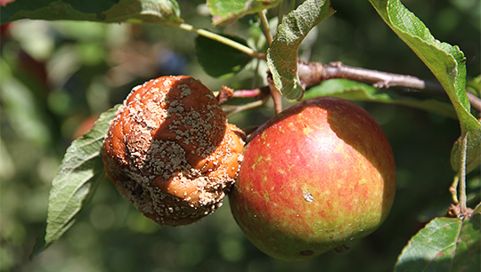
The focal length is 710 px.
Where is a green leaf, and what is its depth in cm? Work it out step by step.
Position in the image: (376, 95)
Edge pixels: (310, 88), (454, 111)
Size in the image = √((454 - 310)² + (111 - 88)²) = 146 px
Physical size ≈ 6.2 cm
Depth = focal length × physical size / size in the image = 710 × 6.2 / 146 = 30.2 cm
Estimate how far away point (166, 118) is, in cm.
25.6
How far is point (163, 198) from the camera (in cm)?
26.0
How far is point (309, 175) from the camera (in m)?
0.253
